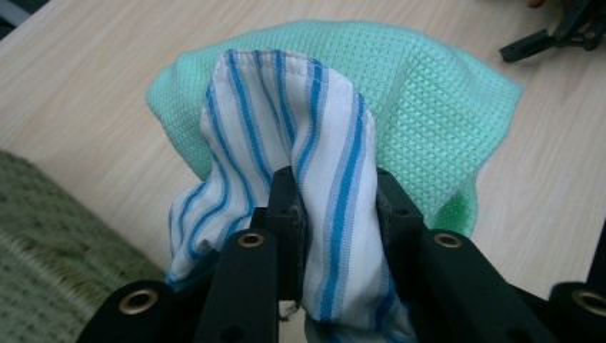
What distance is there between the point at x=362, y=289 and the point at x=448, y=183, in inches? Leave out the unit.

1.8

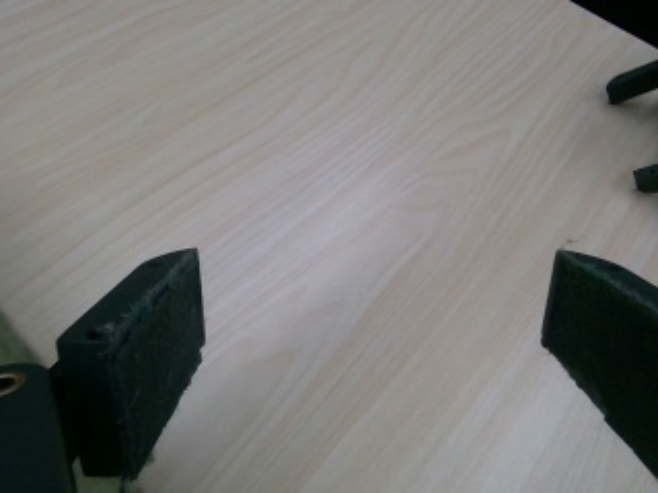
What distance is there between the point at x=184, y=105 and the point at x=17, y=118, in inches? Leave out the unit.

4.2

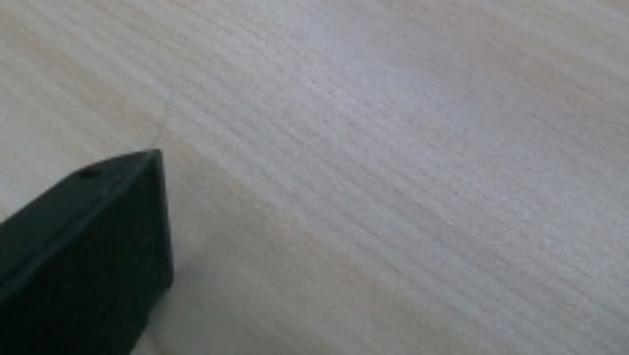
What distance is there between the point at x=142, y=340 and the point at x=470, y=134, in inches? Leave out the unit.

2.6

